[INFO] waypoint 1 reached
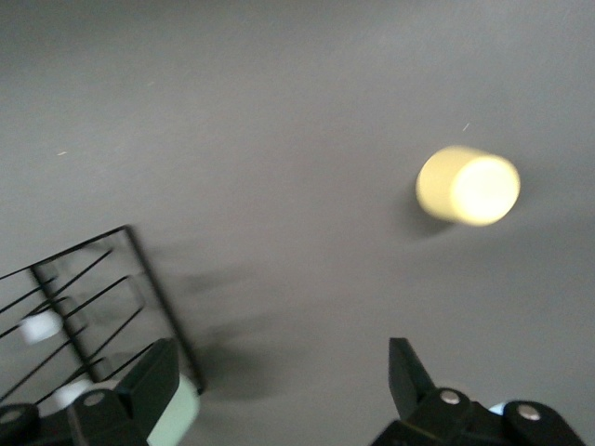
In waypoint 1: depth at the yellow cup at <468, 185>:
306 mm.
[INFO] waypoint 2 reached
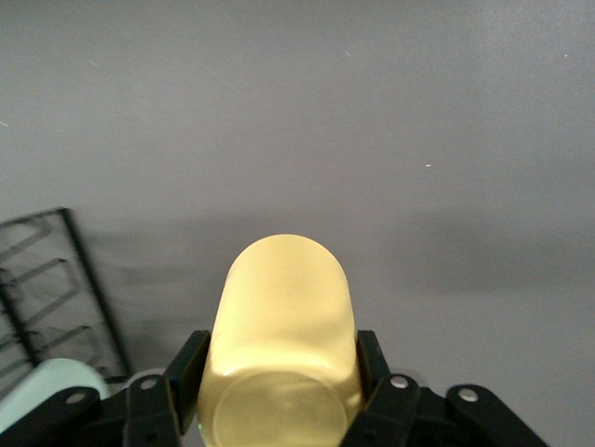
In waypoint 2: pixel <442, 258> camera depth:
361 mm.
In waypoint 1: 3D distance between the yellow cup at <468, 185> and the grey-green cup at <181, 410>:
336 mm.
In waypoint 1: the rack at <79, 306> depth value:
435 mm.
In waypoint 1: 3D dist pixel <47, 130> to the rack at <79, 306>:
209 mm.
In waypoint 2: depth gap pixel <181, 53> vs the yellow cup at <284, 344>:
224 mm.
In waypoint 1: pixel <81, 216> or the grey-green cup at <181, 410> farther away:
Pixel <81, 216>.
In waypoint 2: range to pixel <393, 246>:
364 mm.
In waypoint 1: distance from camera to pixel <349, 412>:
452 mm.
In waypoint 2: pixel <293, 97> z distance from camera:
334 mm.
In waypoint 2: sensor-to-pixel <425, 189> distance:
343 mm.
